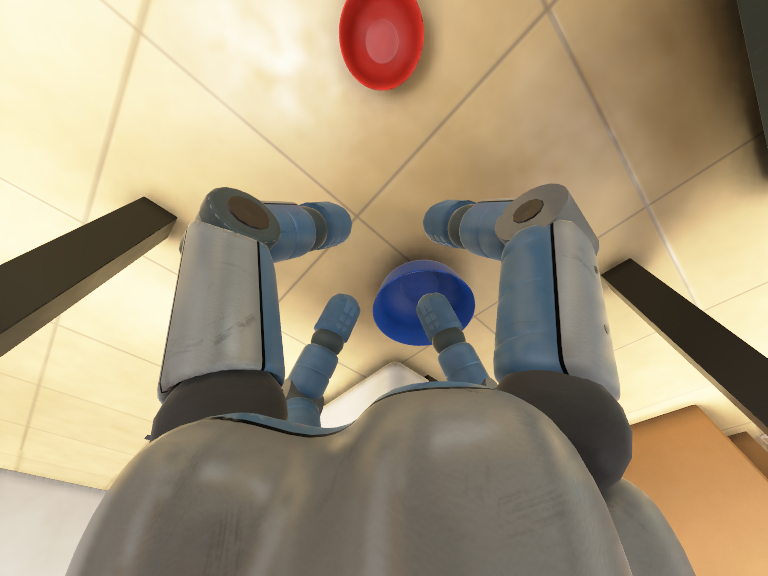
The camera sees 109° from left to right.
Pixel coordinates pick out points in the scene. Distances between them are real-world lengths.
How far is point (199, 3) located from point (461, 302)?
21.43 inches

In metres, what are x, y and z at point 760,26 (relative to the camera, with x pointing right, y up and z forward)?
(0.388, 0.270, 0.281)

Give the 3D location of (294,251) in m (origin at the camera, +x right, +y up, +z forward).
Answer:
(-0.033, 0.013, 0.100)

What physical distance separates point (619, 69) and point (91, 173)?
30.17 inches

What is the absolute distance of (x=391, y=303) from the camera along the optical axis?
55.2cm

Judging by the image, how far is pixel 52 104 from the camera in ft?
1.221

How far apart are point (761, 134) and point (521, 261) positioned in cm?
63.1

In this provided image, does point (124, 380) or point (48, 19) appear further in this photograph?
point (124, 380)

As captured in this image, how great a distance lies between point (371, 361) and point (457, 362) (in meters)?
0.584

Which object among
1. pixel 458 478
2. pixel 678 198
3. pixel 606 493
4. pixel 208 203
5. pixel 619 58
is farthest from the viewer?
pixel 678 198

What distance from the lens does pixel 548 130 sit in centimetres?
38.6

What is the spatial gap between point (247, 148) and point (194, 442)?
46.5 cm

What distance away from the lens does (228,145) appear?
401 mm

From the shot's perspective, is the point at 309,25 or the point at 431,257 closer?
the point at 309,25

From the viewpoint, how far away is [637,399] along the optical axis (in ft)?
2.619

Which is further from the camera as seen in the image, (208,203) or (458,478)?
(208,203)

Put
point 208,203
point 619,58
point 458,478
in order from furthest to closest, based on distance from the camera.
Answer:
point 619,58 → point 208,203 → point 458,478

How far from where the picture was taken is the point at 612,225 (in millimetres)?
471

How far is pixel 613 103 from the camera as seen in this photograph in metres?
0.366

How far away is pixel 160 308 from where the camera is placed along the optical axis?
598 mm

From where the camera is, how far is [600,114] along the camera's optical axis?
0.374 m

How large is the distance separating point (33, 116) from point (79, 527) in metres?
1.758

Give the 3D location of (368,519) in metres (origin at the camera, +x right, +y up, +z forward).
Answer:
(-0.001, -0.022, 0.026)
